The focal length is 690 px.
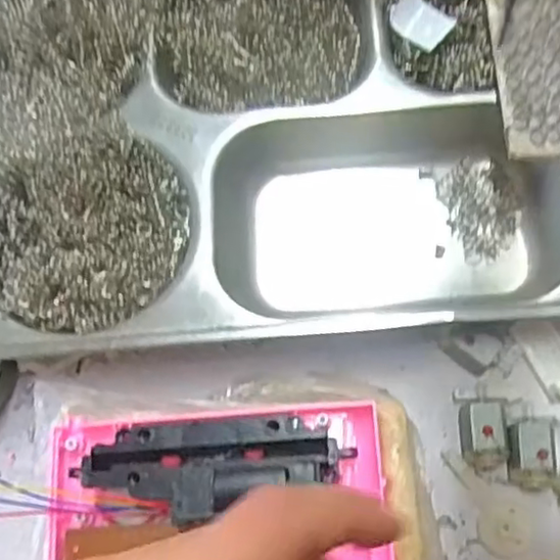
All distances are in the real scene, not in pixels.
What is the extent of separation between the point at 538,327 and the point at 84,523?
213mm

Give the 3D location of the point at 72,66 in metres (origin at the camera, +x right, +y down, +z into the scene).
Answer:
(-0.098, -0.101, 0.339)

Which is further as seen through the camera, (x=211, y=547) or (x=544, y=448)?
(x=544, y=448)

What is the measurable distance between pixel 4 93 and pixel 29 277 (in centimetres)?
9.4

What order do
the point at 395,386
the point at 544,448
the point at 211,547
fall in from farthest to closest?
the point at 395,386
the point at 544,448
the point at 211,547

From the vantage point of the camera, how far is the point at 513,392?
31.0 centimetres

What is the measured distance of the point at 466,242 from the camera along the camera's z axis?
33.1 cm

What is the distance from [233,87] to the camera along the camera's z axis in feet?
1.115

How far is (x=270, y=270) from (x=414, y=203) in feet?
0.260

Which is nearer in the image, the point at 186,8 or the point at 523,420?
the point at 523,420

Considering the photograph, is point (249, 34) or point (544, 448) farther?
point (249, 34)

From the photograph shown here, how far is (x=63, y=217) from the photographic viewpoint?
313 mm

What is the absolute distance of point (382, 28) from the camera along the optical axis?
342 millimetres

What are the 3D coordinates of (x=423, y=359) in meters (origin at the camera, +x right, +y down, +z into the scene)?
(0.068, 0.037, 0.322)

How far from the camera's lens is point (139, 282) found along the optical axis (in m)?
0.308

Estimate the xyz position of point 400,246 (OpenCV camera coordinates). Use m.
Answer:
(0.059, -0.016, 0.335)

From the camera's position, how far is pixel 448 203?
0.338 metres

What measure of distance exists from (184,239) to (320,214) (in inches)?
2.67

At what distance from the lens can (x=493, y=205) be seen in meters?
0.332

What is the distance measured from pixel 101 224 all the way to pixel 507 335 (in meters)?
0.191

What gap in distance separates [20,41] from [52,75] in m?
0.022

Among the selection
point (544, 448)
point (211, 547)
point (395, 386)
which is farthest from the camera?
point (395, 386)

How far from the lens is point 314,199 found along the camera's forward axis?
1.112 feet
